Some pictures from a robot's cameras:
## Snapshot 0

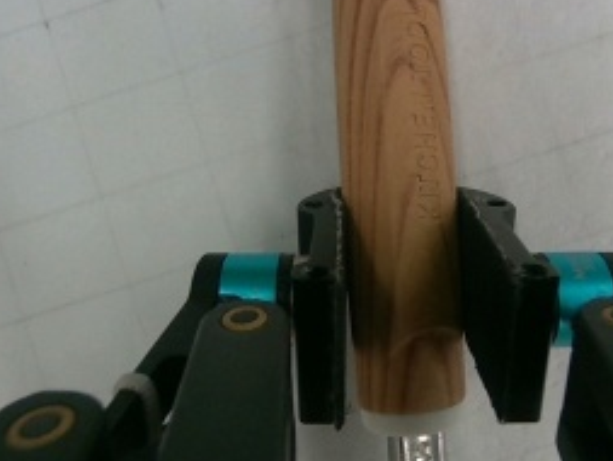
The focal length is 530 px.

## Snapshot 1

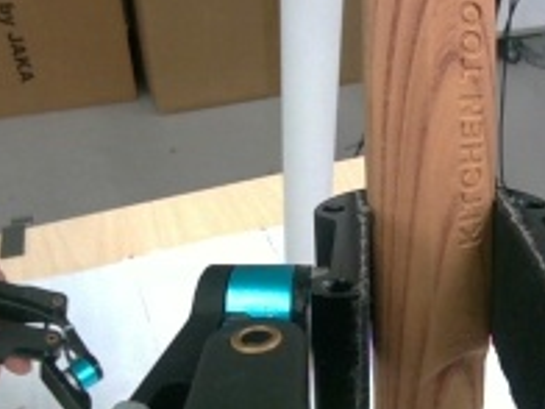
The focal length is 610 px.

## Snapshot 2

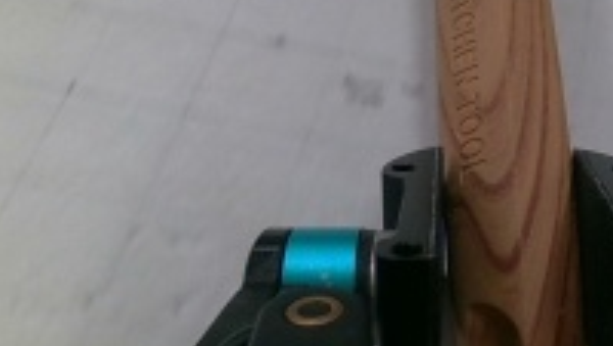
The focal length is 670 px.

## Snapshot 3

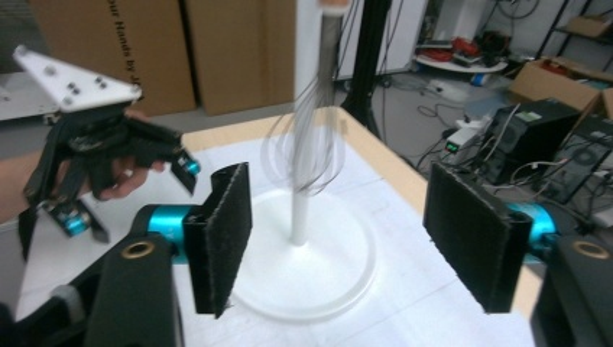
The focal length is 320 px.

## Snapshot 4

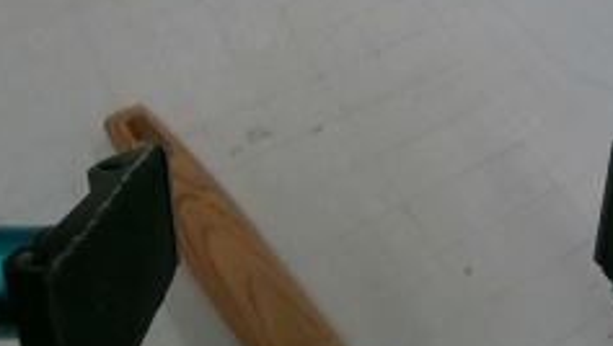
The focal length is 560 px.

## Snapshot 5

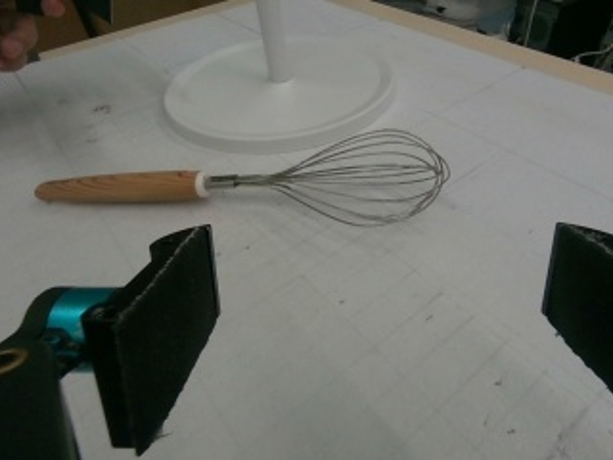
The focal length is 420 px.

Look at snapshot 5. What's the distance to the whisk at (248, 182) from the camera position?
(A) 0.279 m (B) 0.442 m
(A)
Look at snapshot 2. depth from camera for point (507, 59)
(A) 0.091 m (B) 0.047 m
(A)
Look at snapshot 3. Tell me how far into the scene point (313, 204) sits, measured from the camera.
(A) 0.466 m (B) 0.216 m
(A)
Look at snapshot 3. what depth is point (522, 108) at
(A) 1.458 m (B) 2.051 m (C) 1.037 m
(A)
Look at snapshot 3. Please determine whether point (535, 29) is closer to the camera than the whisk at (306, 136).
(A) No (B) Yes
(A)
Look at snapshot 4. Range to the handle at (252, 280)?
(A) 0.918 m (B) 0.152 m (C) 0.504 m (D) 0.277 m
(B)
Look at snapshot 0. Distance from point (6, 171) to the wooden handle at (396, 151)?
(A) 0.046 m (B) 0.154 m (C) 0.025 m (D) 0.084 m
(D)
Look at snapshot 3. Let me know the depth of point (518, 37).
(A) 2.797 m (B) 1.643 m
(A)
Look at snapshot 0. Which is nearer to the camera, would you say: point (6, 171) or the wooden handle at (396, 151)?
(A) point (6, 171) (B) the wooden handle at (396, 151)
(B)
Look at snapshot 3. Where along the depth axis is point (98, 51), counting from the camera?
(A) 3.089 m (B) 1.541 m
(B)
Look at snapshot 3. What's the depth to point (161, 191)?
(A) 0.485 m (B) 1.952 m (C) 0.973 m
(A)
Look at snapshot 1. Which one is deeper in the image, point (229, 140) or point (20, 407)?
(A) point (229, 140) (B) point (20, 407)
(A)
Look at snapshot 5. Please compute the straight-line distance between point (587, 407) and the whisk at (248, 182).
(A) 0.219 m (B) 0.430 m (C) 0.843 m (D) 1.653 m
(A)
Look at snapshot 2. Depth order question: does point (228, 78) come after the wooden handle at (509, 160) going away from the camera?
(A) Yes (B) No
(A)
